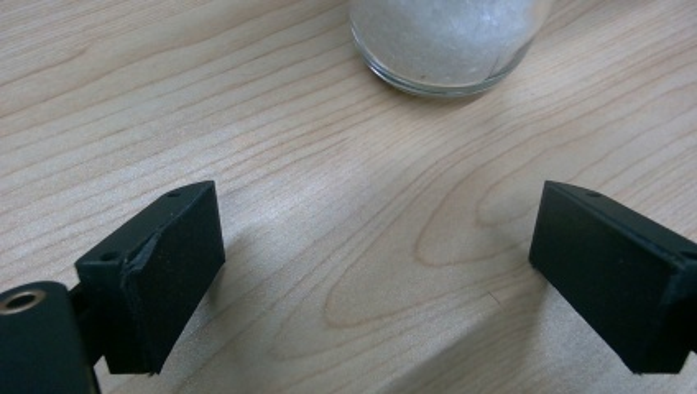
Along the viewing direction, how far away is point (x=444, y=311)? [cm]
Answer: 12 centimetres.
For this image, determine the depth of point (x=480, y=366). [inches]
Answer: 4 inches.
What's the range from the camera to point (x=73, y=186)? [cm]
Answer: 13 centimetres.
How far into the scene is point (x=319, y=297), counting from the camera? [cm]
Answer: 12 centimetres.
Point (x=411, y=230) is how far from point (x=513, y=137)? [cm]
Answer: 6 centimetres.
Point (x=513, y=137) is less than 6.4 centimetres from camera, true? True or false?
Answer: False.
